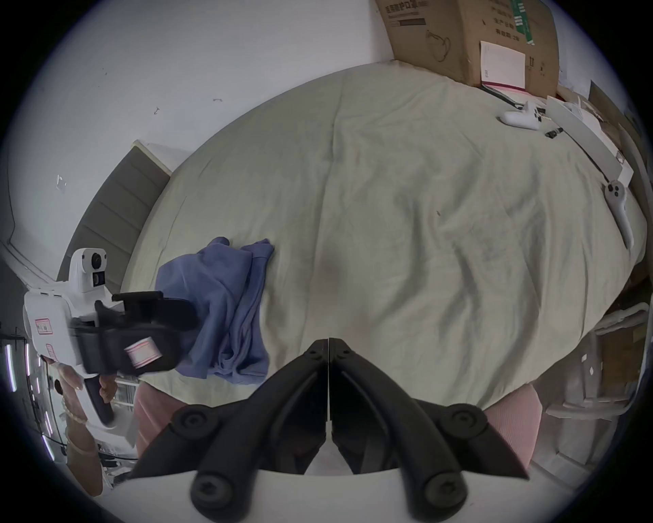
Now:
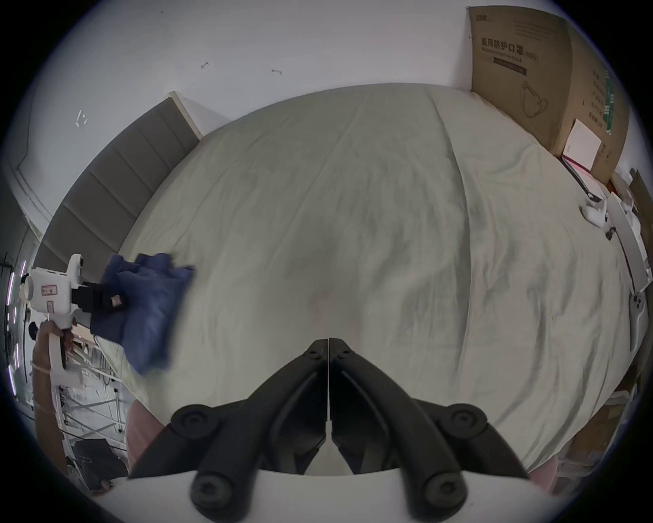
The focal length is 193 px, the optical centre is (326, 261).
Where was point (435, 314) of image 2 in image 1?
[296, 240]
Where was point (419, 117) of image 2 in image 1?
[324, 102]
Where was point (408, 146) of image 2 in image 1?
[303, 130]
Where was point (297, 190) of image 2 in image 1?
[226, 193]
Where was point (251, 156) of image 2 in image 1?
[203, 179]
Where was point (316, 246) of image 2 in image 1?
[232, 224]
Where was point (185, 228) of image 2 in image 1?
[165, 245]
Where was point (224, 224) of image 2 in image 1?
[186, 232]
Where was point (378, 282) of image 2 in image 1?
[261, 232]
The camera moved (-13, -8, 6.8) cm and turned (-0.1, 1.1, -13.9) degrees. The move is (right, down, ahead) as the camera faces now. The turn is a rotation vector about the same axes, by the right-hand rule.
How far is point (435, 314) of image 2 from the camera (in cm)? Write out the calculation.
Same point in image 1: (296, 240)
Lens distortion: too large to triangulate
Estimated depth: about 15.2 cm
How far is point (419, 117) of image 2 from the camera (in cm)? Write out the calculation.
Same point in image 1: (324, 102)
Lens distortion: too large to triangulate
Estimated depth: about 33.7 cm
